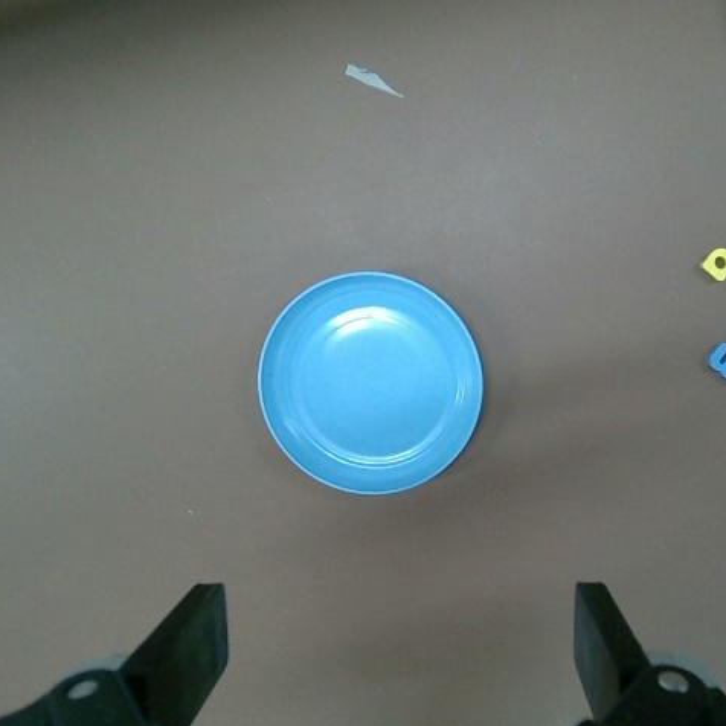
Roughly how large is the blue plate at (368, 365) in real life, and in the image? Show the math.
Real size: about 19.7 cm
Edges: (335, 277), (405, 488)
Size in pixels = sqrt((405 - 335)^2 + (488 - 277)^2) = 222 px
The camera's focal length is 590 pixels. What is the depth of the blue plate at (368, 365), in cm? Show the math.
Depth = focal length * real size / size in pixels = 590 * 19.7 / 222 = 52.4 cm
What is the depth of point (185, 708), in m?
0.125
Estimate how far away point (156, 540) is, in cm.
57.0
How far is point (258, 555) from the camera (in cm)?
56.9
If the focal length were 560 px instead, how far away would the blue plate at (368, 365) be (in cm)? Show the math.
Depth = focal length * real size / size in pixels = 560 * 19.7 / 222 = 49.7 cm
